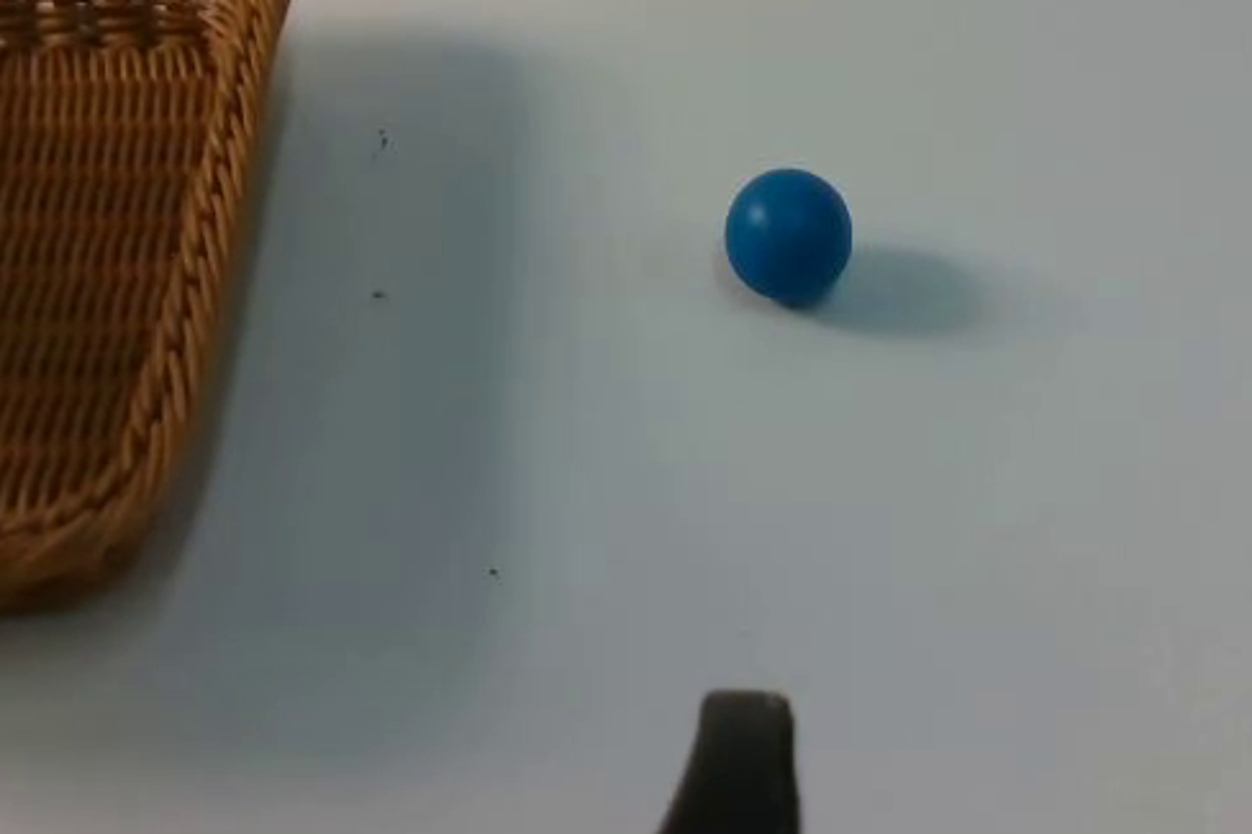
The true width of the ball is 43 millimeters.
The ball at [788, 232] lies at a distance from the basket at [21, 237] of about 260 millimeters.
